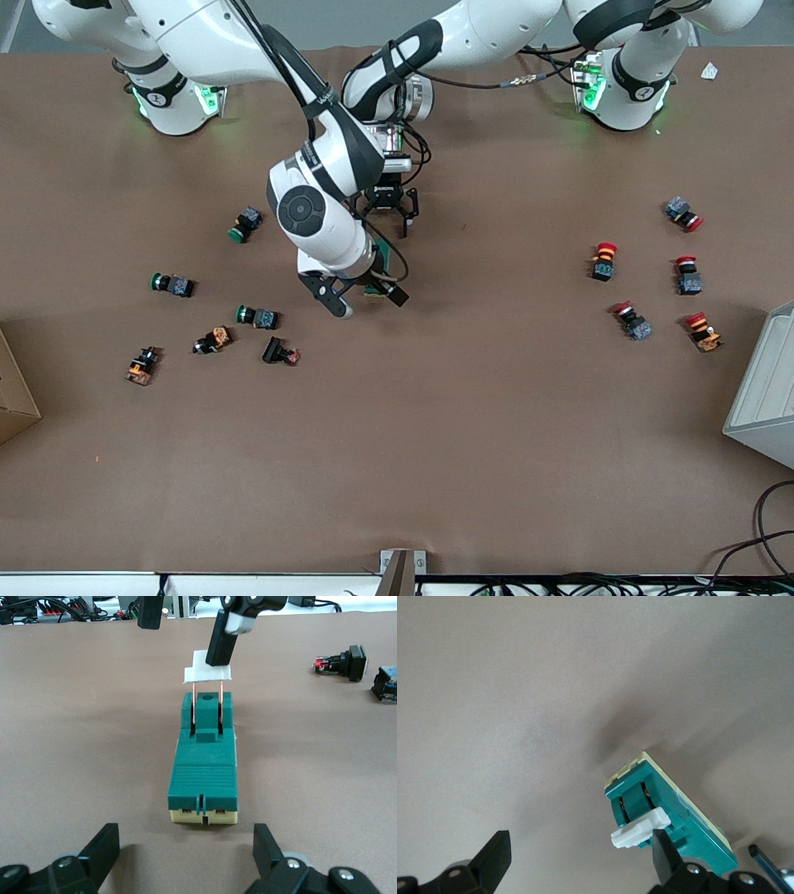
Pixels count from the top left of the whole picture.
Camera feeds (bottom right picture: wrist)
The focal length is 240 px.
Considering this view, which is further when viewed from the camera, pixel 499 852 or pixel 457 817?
pixel 457 817

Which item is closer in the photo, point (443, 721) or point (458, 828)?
point (443, 721)

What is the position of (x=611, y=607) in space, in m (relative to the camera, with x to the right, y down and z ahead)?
(0.010, -0.096, 0.166)

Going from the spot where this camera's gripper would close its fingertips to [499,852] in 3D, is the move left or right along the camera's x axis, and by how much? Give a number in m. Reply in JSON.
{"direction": "left", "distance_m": 0.043}

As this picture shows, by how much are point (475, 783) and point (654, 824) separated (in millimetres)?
178

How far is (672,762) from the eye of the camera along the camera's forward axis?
0.656 ft

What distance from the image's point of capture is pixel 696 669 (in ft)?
0.56

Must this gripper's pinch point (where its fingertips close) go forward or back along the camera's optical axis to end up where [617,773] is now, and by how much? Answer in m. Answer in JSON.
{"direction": "forward", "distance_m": 0.041}

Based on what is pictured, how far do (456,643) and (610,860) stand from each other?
0.24 metres

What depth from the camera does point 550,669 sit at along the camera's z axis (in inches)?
7.37

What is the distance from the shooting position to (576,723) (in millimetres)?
200

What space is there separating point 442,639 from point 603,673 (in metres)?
0.13

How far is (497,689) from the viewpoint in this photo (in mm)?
199

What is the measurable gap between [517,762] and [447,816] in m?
0.12

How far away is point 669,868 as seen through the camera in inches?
4.50

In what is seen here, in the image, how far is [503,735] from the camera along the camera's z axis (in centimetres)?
21.4

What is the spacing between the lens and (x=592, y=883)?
26.4 cm

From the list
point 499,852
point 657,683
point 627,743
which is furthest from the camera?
point 627,743

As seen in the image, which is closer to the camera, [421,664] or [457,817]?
[421,664]

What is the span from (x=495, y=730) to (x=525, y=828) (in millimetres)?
108

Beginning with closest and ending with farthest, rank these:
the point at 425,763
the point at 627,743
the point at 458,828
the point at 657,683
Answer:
the point at 657,683, the point at 627,743, the point at 425,763, the point at 458,828

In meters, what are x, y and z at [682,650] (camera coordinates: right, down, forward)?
(0.060, -0.068, 0.169)

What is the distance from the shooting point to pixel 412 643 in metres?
0.20

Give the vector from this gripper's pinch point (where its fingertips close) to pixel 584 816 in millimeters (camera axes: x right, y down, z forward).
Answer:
(-1, 8, 69)

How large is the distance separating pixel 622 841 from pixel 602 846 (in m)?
0.09

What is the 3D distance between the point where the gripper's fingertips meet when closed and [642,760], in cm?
7.2

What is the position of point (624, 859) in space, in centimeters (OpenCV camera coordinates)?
(2.9, 11.7, 24.6)
